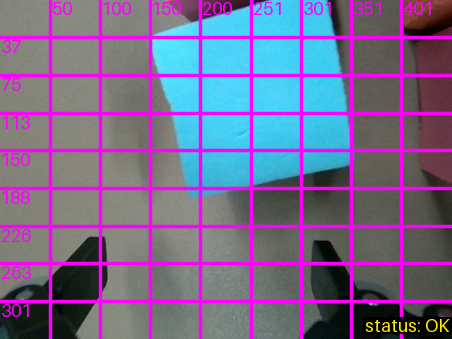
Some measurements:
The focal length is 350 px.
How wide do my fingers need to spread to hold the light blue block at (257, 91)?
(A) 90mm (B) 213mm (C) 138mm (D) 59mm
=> D
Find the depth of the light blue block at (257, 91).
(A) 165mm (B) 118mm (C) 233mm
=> B
